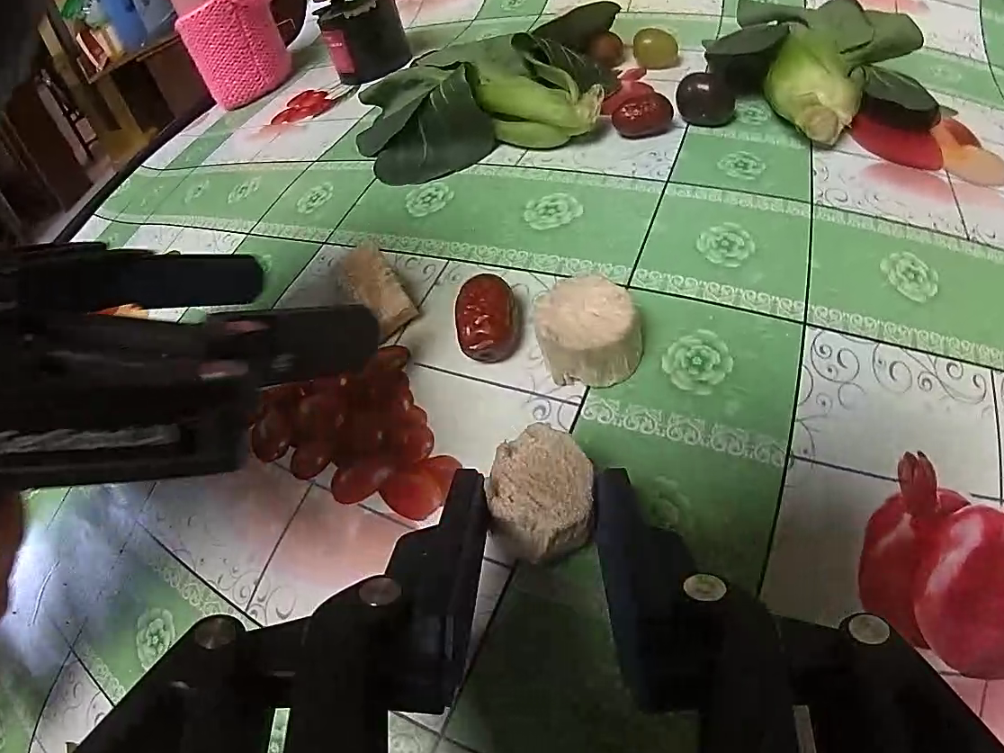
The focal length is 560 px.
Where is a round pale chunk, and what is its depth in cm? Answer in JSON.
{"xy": [590, 329], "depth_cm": 14.5}
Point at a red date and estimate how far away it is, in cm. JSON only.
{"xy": [487, 318], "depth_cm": 16.2}
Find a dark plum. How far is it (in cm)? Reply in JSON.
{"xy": [704, 98], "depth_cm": 22.3}
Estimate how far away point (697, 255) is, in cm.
18.1
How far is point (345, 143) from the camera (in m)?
0.290
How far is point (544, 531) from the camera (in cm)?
10.9
